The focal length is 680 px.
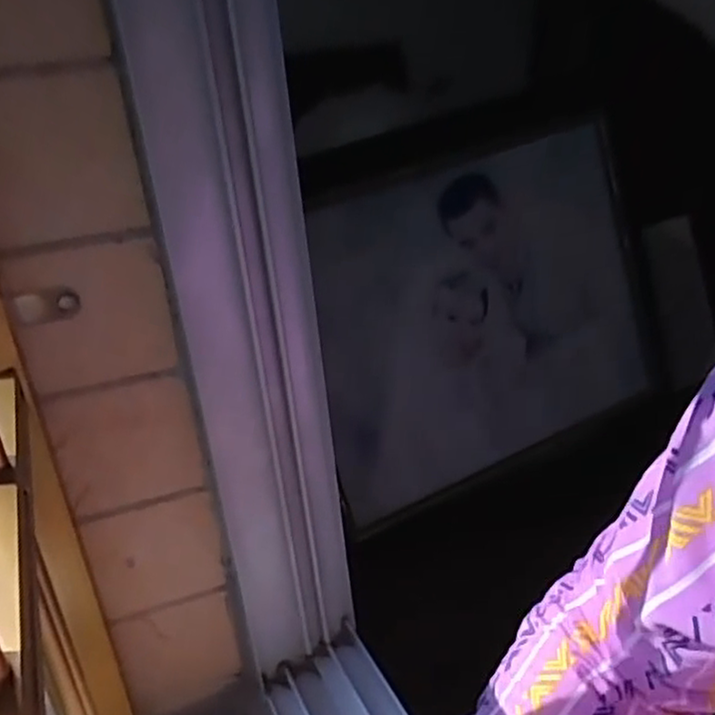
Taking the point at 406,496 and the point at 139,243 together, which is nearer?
the point at 139,243

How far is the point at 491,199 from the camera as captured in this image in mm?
873

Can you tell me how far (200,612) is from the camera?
0.530 metres

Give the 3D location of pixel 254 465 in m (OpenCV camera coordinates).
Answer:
(-0.107, 0.112, 0.705)

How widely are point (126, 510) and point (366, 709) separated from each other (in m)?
0.235

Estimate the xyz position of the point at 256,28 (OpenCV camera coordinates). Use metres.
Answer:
(-0.056, -0.181, 0.374)

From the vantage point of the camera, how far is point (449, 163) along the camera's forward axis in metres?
0.834

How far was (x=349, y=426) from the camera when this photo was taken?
2.755 feet

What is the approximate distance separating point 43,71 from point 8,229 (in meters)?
0.089

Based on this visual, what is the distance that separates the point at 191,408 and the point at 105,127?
0.612 ft

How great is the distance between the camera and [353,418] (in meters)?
0.838

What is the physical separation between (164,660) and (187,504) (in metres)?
0.148

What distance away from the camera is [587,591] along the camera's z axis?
14.05 inches

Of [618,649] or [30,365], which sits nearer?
[618,649]

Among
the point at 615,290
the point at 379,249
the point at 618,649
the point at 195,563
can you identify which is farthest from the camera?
the point at 615,290

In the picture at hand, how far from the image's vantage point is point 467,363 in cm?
88.4

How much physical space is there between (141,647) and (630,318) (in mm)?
792

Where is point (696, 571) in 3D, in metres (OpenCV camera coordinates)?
(0.135, 0.085, 0.271)

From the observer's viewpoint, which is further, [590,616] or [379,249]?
[379,249]

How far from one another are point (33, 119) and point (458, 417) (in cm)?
64.1

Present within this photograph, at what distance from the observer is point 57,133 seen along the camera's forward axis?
37.5 centimetres

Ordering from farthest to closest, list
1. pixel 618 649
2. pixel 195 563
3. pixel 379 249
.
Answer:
1. pixel 379 249
2. pixel 195 563
3. pixel 618 649

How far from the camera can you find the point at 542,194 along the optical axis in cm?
89.9
